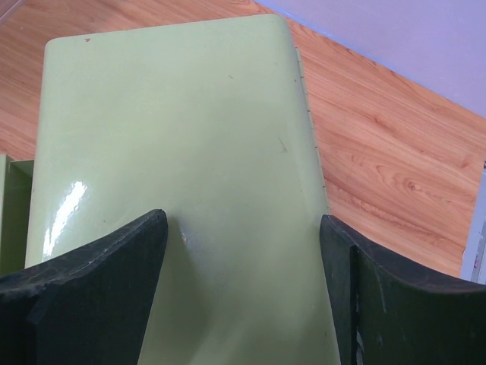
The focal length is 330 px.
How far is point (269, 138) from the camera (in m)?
0.163
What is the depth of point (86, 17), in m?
0.405
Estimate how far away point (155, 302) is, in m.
0.140
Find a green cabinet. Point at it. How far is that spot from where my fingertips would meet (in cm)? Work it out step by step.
Where the fingertips would meet: at (241, 220), depth ≈ 14.9 cm
Green cabinet: at (180, 129), depth ≈ 16.5 cm
Ahead = object depth - fingertip depth = 16.5 - 14.9 = 1.6 cm
Right of the fingertips ≈ -3.2 cm
Down from the fingertips ≈ -4.4 cm
Straight-line distance = √(ahead² + right² + down²) = √(1.6² + (-3.2)² + (-4.4)²) = 5.7 cm
